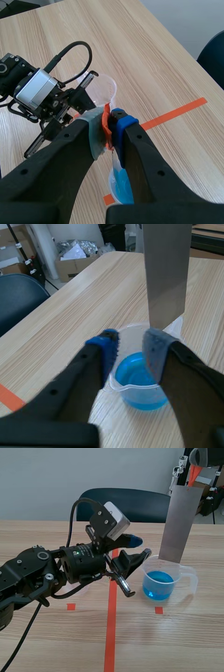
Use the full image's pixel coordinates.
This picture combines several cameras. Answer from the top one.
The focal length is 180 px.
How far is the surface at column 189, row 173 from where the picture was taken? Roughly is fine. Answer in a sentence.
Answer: The surface at column 189, row 173 appears at a camera distance of 39 centimetres.
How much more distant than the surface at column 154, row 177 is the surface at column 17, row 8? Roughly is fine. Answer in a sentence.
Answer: Depth-wise, the surface at column 17, row 8 exceeds the surface at column 154, row 177 by 123 centimetres.
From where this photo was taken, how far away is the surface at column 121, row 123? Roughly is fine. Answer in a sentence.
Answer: The distance from the camera to the surface at column 121, row 123 is 10 centimetres.
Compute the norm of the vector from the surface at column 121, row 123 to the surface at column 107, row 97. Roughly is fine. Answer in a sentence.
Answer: Taking depth into account, the surface at column 121, row 123 and the surface at column 107, row 97 are 41 centimetres apart.
